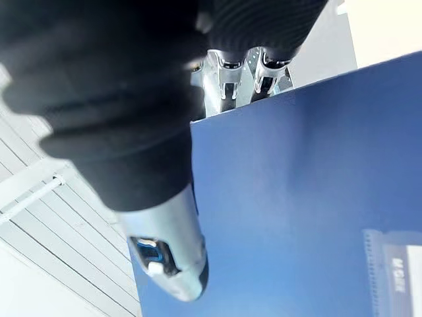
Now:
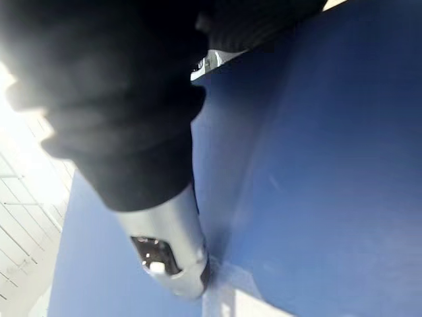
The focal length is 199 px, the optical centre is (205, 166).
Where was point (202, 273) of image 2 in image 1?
on the gripper
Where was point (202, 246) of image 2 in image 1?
on the gripper
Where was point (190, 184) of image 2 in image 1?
on the gripper
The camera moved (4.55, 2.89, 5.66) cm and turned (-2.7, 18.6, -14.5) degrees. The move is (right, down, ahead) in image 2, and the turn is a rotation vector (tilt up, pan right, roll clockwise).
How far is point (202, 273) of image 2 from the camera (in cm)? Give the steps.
Same point in image 1: it moves with the camera, so can't triangulate
Estimated depth ≈ 8.7 cm
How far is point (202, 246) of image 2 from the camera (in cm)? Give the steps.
Same point in image 1: it moves with the camera, so can't triangulate
Estimated depth ≈ 8.3 cm
